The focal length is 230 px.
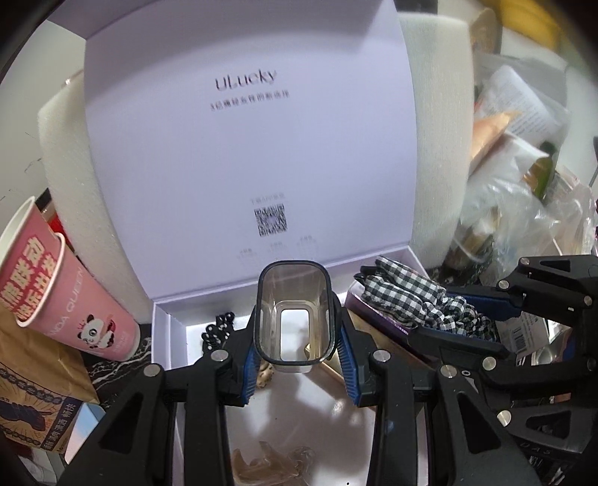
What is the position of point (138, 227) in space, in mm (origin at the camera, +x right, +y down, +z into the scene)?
(-109, -18, 128)

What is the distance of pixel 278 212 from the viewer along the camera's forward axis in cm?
14.5

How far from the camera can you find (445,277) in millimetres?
227

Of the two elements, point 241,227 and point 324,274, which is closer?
point 324,274

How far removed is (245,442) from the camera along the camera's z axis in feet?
0.454

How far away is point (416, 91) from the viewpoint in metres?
0.118

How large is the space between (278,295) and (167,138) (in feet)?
0.366

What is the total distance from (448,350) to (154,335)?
19.4 centimetres

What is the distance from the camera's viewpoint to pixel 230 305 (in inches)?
7.35

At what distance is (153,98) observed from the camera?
0.301 feet

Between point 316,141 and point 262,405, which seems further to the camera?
point 262,405

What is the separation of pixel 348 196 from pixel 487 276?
8.29 inches

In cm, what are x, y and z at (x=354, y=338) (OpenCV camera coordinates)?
(2.4, 3.6, 9.0)

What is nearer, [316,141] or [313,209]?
[316,141]

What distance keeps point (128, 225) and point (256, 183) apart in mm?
95

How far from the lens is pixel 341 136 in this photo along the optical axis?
0.128m

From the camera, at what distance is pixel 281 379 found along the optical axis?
174mm

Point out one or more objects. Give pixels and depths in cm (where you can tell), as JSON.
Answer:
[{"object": "box lid", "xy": [247, 150], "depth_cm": 12.2}, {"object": "smoky clear plastic case", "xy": [293, 312]}, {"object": "scrunchie", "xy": [415, 299], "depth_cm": 10.5}, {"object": "beaded black hair tie", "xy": [217, 329]}, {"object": "gold flat box", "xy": [333, 368], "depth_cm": 14.8}, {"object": "brown printed bag", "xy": [34, 393]}]
